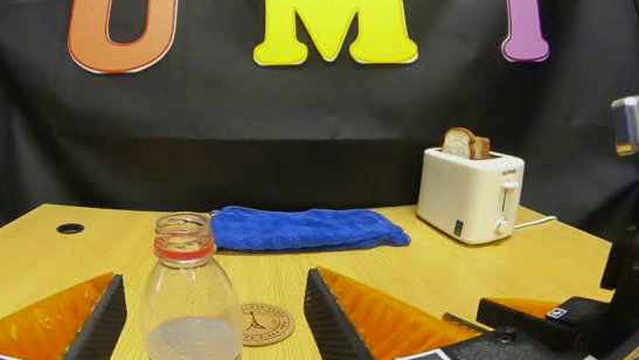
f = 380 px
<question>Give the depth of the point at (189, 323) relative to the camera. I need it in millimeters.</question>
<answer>Maybe 157 millimeters.</answer>
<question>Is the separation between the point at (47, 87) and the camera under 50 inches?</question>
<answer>Yes.</answer>
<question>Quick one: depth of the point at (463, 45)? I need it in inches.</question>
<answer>Maybe 29.0 inches.</answer>
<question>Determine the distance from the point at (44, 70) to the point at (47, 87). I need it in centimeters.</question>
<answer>Looks like 4.4 centimeters.</answer>
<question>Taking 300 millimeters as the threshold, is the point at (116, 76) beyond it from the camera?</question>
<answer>Yes.</answer>
